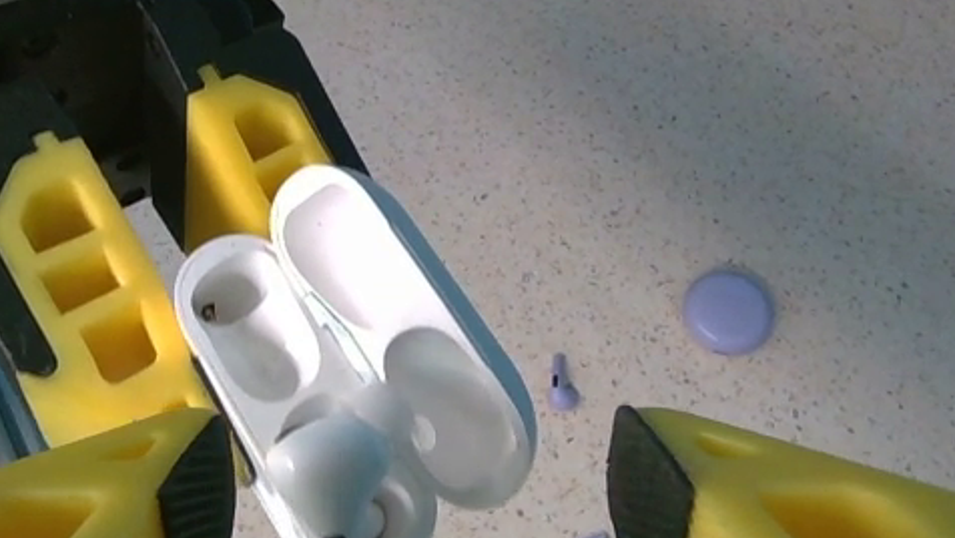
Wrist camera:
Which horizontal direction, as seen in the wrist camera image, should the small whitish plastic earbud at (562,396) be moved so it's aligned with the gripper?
left
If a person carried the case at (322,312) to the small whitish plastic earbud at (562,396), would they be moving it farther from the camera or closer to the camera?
farther
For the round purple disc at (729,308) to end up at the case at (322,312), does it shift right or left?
left
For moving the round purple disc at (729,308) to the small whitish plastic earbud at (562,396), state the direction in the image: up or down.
down
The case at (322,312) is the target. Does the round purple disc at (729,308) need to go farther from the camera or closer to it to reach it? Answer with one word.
closer
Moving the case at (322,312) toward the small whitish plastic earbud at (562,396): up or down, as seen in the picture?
down
